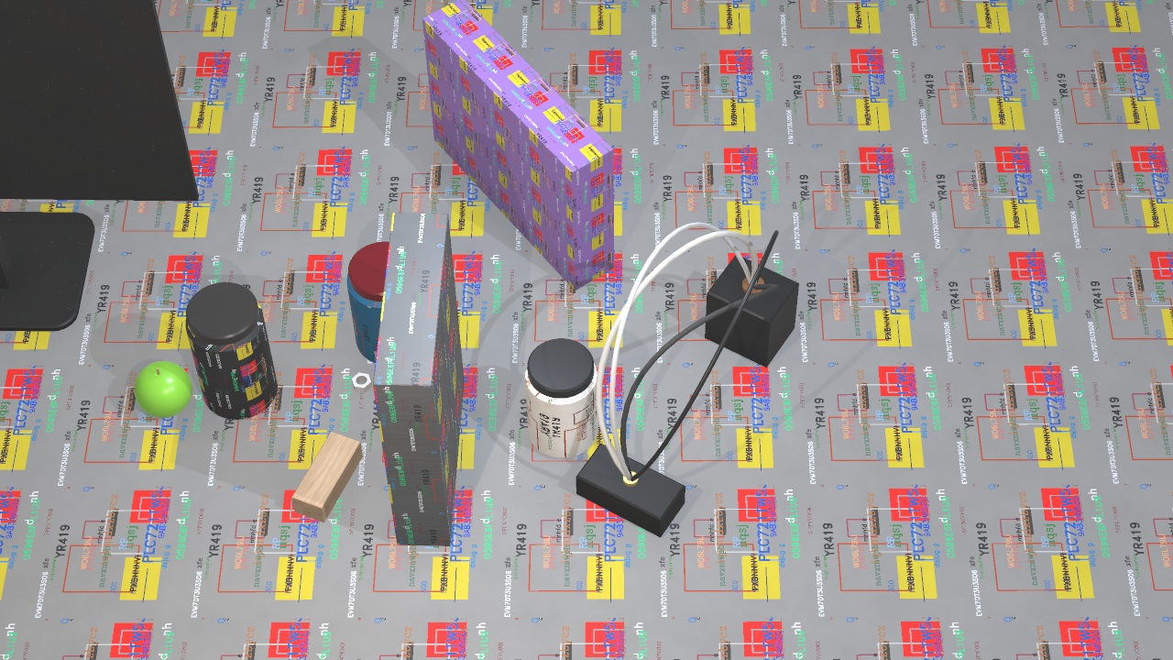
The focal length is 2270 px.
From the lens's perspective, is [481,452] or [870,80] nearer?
[481,452]

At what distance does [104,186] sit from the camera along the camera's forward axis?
2488 millimetres

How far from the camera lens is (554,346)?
7.849 feet

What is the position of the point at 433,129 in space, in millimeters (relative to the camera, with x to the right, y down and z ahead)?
(-183, -240, 2720)

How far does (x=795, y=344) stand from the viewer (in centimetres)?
254.7

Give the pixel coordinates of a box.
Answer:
(520, 143)

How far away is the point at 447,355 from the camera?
2.315 meters

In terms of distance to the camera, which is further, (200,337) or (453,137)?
(453,137)

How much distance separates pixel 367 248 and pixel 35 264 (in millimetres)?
424

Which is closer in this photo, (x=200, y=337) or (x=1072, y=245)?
(x=200, y=337)

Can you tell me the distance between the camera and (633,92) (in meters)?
2.780

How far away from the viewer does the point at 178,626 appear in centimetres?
234.0

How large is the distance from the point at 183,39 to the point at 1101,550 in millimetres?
1286

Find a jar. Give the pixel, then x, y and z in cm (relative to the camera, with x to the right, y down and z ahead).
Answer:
(561, 398), at (-2.6, 7.1, 236.8)

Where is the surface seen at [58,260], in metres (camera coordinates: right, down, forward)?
(-0.609, -0.080, 2.619)

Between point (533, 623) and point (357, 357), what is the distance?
15.58 inches

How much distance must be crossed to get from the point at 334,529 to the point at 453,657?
0.666 ft

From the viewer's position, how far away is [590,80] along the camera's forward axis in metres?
2.793

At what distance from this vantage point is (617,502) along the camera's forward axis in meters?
2.392
